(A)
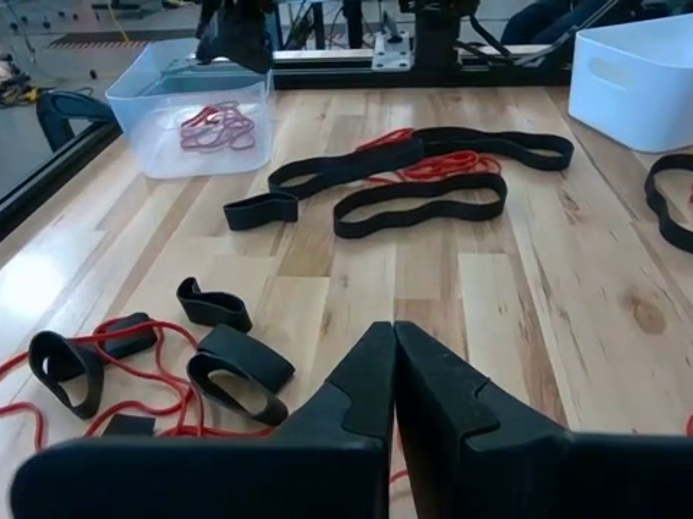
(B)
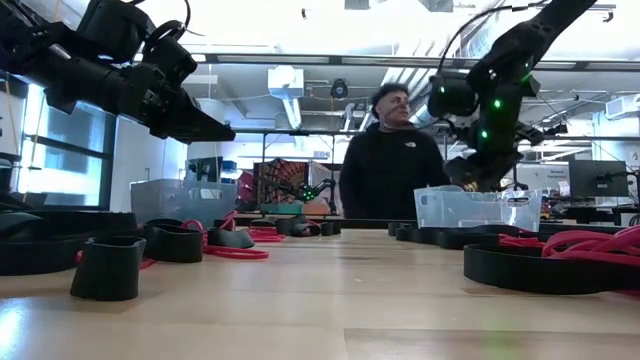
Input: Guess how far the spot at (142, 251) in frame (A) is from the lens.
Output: 0.358 m
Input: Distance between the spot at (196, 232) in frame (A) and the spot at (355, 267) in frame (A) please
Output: 0.137 m
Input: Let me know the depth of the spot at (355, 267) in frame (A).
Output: 0.328 m
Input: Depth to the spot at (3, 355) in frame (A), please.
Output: 0.282 m
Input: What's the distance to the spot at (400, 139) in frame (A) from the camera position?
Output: 0.455 m
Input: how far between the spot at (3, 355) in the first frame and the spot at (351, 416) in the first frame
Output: 0.304 m
